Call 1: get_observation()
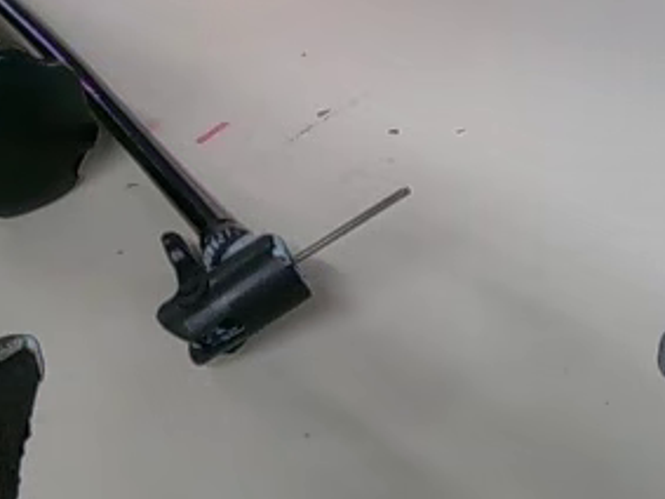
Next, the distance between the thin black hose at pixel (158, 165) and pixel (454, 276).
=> about 80 millimeters
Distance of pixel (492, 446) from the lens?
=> about 166 millimeters
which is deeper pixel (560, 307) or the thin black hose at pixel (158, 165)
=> the thin black hose at pixel (158, 165)
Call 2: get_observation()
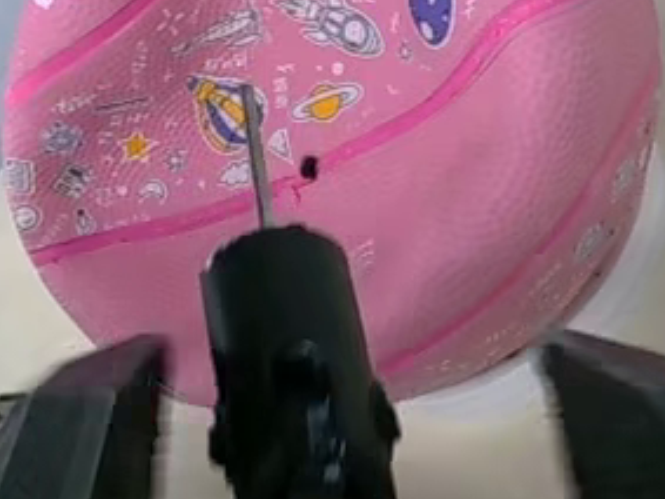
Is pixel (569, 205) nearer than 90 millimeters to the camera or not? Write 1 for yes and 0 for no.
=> 0
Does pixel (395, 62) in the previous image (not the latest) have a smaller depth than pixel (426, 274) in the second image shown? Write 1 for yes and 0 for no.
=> 0
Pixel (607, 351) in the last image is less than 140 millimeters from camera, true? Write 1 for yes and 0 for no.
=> 1
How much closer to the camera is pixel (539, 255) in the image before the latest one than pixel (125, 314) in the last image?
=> 38 millimeters
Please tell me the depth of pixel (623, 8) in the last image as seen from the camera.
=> about 186 millimeters
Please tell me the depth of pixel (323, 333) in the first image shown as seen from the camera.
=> about 189 millimeters
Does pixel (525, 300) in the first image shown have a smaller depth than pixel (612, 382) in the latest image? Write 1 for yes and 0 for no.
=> 0
